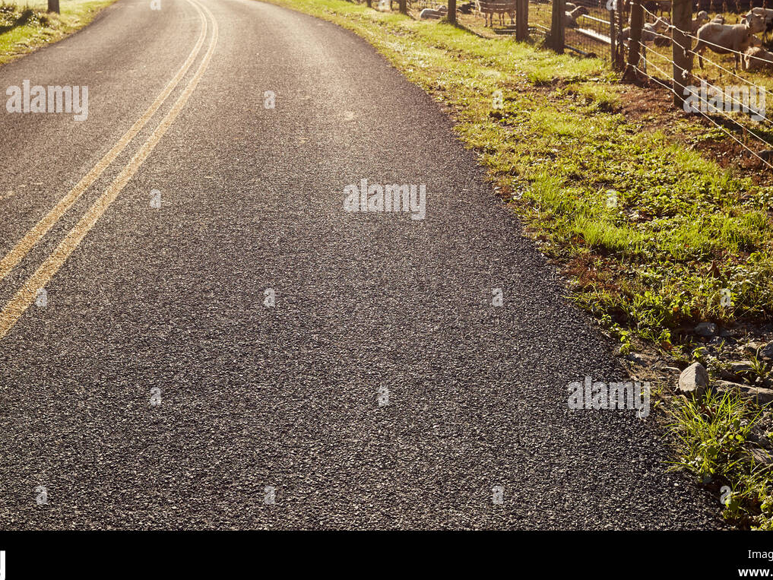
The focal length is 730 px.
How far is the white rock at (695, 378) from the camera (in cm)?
394.9
